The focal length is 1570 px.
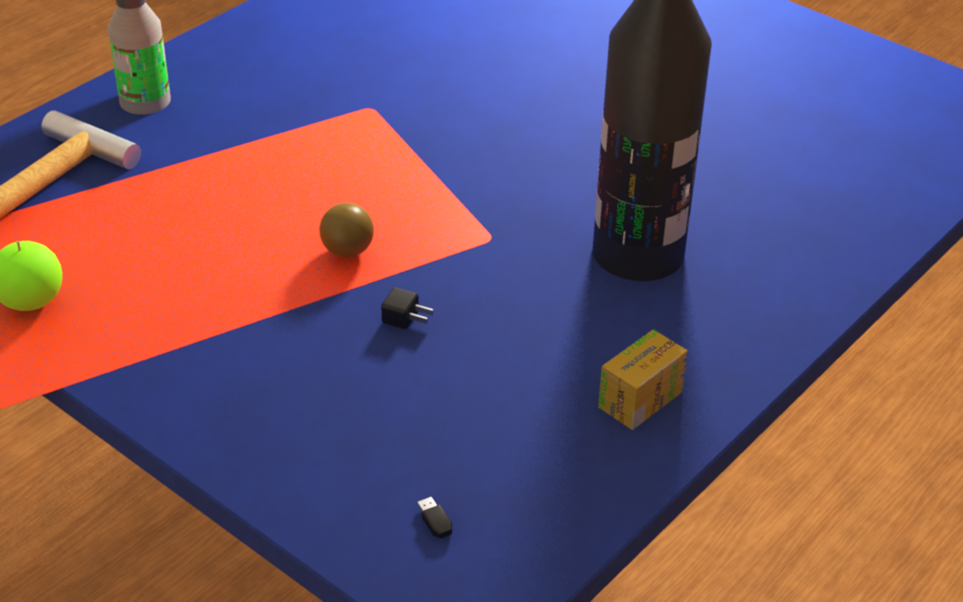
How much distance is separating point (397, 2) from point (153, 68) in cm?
34.3

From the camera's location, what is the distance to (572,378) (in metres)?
1.366

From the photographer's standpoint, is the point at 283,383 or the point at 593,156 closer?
the point at 283,383

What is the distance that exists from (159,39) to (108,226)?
9.04 inches

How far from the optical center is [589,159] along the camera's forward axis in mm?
1618

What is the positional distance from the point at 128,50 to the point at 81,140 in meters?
0.108

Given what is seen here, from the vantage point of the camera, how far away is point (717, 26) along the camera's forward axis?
1.825m

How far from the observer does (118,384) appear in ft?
4.434

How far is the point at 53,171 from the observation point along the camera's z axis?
1.557 m

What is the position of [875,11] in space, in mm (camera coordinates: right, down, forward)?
(937, -688, 3744)

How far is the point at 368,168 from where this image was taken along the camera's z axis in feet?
5.243

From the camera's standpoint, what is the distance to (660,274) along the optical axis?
146.8 centimetres

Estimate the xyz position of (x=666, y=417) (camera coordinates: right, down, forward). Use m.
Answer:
(0.157, 0.098, 1.332)

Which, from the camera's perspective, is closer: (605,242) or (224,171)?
(605,242)

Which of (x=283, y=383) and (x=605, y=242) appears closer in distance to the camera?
(x=283, y=383)

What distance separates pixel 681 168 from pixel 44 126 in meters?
0.666

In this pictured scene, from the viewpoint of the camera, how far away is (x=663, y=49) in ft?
4.316
